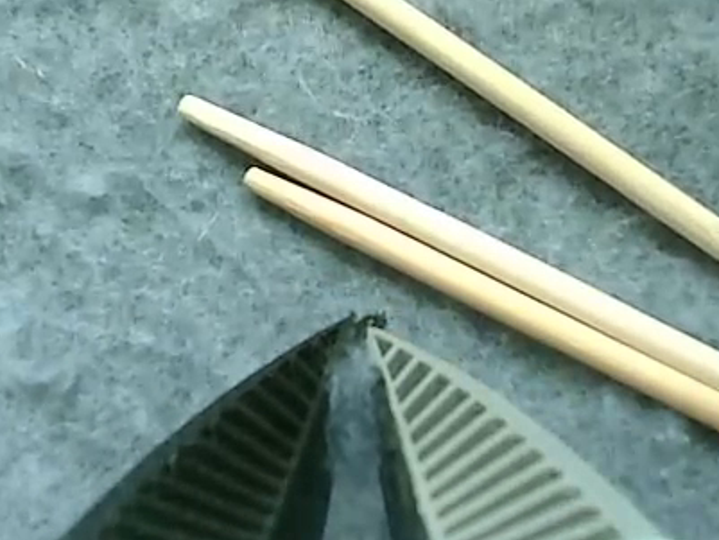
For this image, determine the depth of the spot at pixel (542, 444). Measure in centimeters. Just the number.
9.0

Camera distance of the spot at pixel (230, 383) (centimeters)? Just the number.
13.9

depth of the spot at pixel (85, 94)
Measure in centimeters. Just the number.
14.3

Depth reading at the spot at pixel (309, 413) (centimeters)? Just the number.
10.4

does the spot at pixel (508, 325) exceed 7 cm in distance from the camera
Yes.

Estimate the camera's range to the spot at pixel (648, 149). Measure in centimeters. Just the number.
13.0

